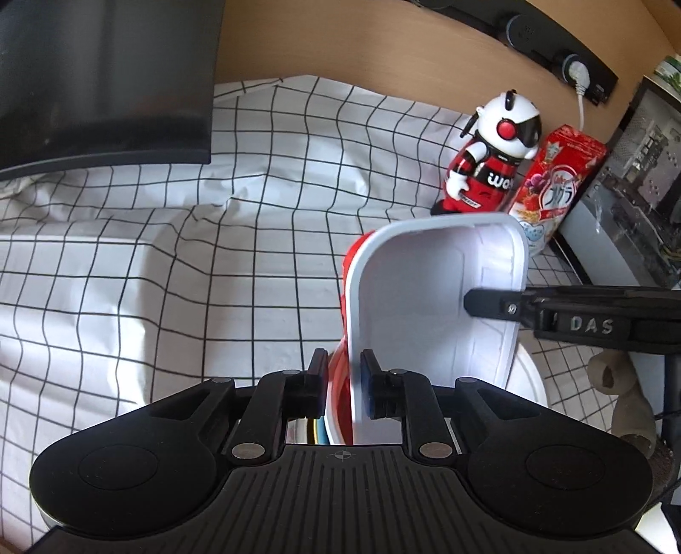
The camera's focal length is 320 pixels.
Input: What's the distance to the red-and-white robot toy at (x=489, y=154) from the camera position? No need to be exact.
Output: It's roughly 0.37m from the lens.
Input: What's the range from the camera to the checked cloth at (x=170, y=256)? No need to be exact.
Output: Depth: 0.30m.
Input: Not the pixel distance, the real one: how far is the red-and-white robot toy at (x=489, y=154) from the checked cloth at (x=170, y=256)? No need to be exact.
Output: Close to 0.41m.
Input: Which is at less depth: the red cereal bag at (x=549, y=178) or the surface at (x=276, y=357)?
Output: The surface at (x=276, y=357) is closest.
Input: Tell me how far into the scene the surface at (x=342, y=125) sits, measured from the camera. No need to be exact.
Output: That's 0.42m.
